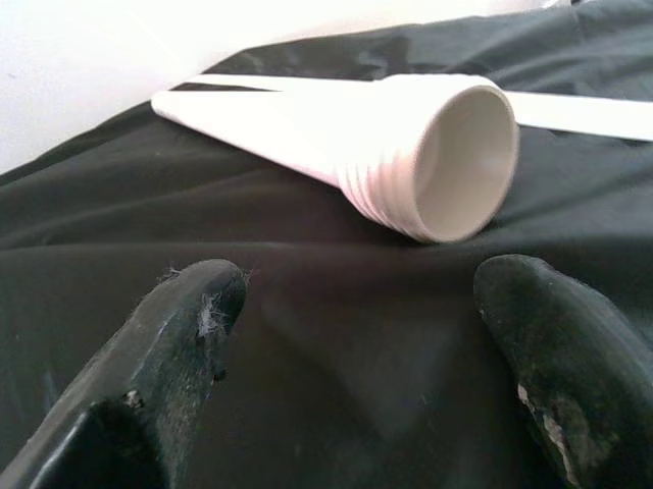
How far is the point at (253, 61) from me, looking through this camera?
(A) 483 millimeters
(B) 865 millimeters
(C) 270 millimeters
A
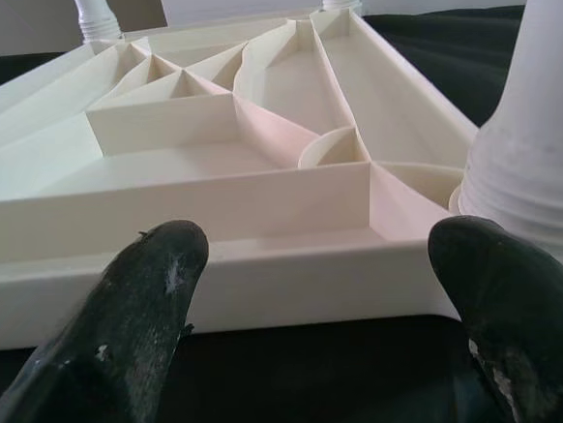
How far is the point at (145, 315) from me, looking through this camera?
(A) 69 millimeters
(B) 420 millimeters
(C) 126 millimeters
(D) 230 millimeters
A
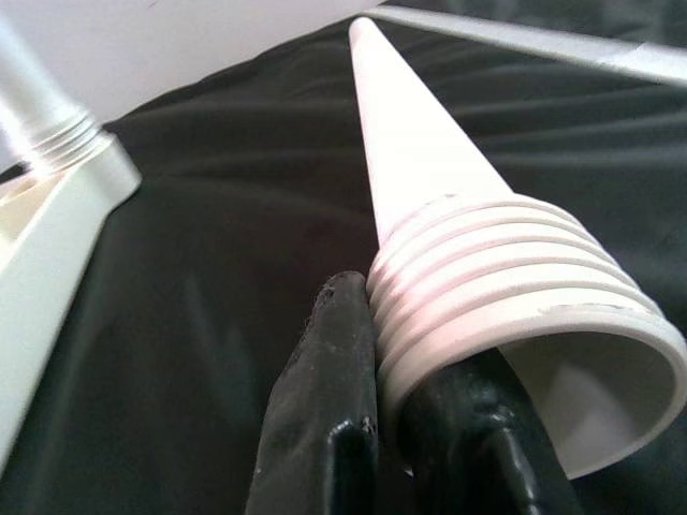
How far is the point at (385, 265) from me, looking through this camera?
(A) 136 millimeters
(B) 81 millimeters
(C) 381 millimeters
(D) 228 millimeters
B
